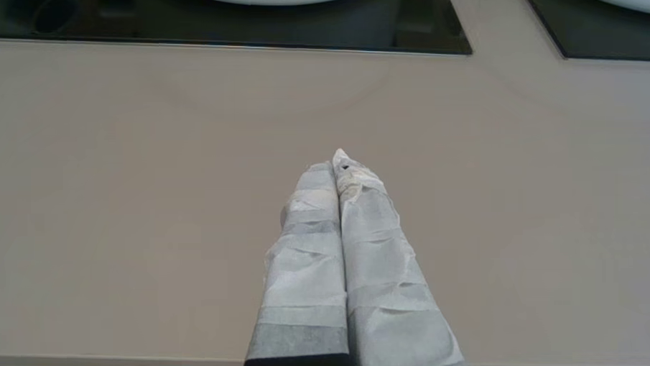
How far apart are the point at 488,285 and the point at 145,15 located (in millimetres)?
334

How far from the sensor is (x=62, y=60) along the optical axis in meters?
0.340

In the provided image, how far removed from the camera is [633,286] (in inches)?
9.87

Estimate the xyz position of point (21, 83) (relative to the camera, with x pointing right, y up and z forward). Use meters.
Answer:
(-0.220, 0.072, 0.322)

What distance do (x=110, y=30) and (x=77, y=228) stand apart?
193 millimetres

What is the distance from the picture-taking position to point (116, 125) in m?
0.300

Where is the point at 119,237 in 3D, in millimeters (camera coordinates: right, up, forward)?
(-113, -30, 246)

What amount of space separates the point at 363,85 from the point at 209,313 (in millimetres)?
201

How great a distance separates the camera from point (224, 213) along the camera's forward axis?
26.1 centimetres

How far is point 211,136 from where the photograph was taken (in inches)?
11.78

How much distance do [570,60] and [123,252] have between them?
36.2 cm

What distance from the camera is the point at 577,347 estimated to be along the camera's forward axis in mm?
226

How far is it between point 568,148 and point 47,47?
0.387 meters

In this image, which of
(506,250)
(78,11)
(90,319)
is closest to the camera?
(90,319)

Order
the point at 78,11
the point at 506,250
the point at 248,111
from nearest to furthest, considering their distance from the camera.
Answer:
the point at 506,250 → the point at 248,111 → the point at 78,11

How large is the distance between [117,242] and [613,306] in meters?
0.262

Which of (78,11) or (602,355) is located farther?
(78,11)

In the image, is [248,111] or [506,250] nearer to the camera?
[506,250]

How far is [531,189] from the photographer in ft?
0.953

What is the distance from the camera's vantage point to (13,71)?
0.330 metres

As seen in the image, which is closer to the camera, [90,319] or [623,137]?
[90,319]

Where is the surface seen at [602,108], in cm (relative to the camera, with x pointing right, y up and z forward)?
(20.0, 5.3, 34.5)

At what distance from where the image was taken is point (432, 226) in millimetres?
267
